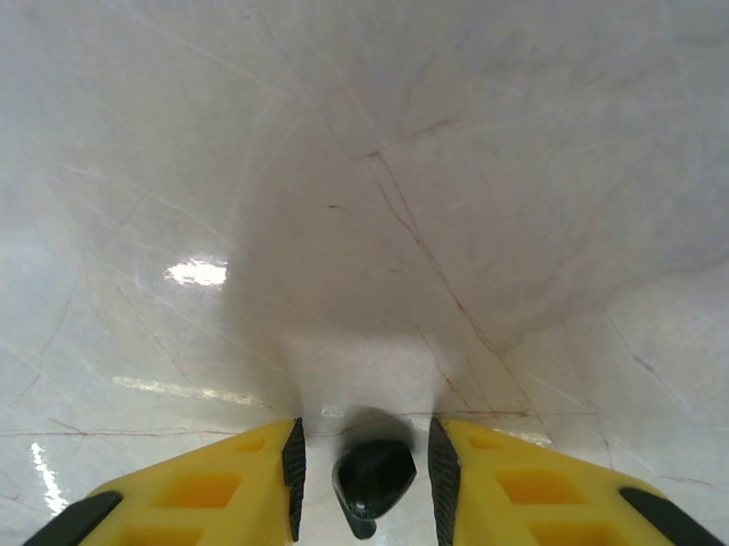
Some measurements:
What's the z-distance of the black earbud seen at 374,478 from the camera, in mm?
87 mm.
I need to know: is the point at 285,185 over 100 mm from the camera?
nope
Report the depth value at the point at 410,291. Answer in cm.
It's roughly 7.5 cm from the lens.
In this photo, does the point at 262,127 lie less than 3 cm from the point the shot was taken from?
nope
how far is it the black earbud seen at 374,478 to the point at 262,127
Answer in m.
Approximately 0.067 m.
